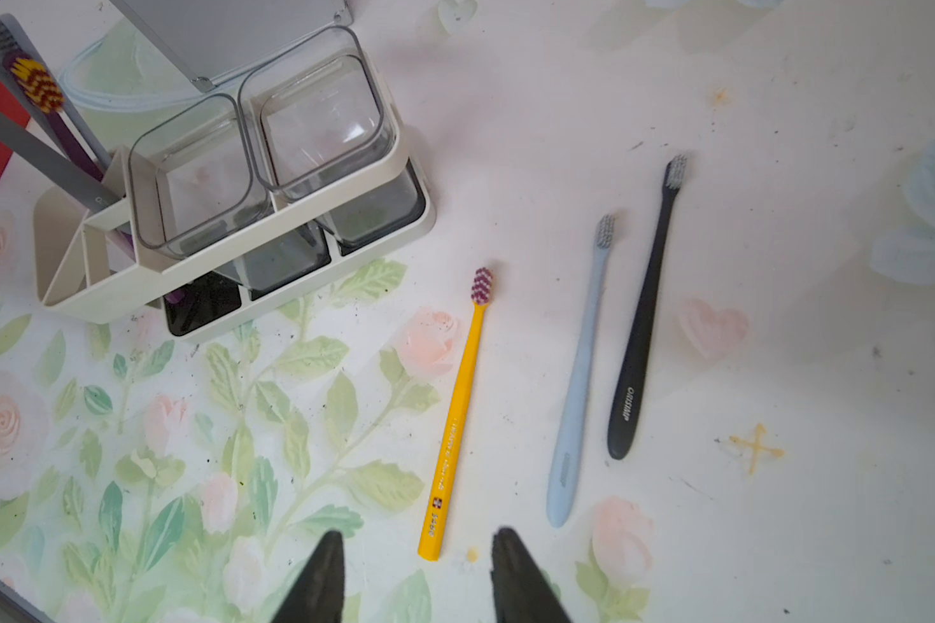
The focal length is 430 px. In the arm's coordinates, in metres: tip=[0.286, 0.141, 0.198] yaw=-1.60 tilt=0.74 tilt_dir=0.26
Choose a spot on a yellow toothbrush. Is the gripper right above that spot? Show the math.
Yellow toothbrush: at (455, 420)
Where the gripper would land: (495, 460)
Gap right in the picture ≈ -0.024 m
Gap up in the picture ≈ 0.023 m
Picture right, in the arm's axes = (cos(yaw), sin(yaw)) = (cos(-1.60), sin(-1.60)) = (-0.029, -1.000)
Picture up, in the arm's axes = (-sin(yaw), cos(yaw)) = (1.000, -0.029)
Move = gap right × picture right + gap up × picture up = -0.024 × (-0.029, -1.000) + 0.023 × (1.000, -0.029) = (0.024, 0.023) m
New position = tip + move = (0.286, 0.141) + (0.024, 0.023) = (0.310, 0.164) m
Distance to move = √(0.024² + 0.023²) = 0.033 m
Lined up (within 0.02 m)? 0.033 ≥ 0.02, so no
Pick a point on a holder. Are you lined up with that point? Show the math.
Holder: at (65, 254)
Where the gripper would land: (495, 460)
Gap right in the picture ≈ -0.235 m
Gap up in the picture ≈ 0.111 m
Picture right, in the arm's axes = (cos(yaw), sin(yaw)) = (cos(-1.60), sin(-1.60)) = (-0.029, -1.000)
Picture up, in the arm's axes = (-sin(yaw), cos(yaw)) = (1.000, -0.029)
Move = gap right × picture right + gap up × picture up = -0.235 × (-0.029, -1.000) + 0.111 × (1.000, -0.029) = (0.118, 0.232) m
New position = tip + move = (0.286, 0.141) + (0.118, 0.232) = (0.404, 0.373) m
Distance to move = √(0.118² + 0.232²) = 0.260 m
Lined up (within 0.02 m)? 0.260 ≥ 0.02, so no
